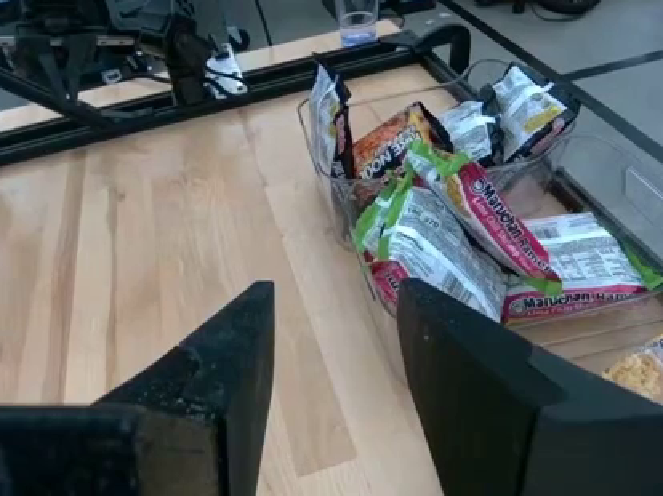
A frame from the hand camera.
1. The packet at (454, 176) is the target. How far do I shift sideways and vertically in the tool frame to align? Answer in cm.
The in-plane displacement from the gripper axis to the packet at (454, 176) amounts to 11.6 cm to the right and 5.6 cm down.
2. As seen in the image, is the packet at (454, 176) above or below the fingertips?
The packet at (454, 176) appears above the fingertips in the image.
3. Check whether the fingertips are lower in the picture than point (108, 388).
No.
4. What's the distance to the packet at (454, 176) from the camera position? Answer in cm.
The packet at (454, 176) sits about 38.7 cm away.
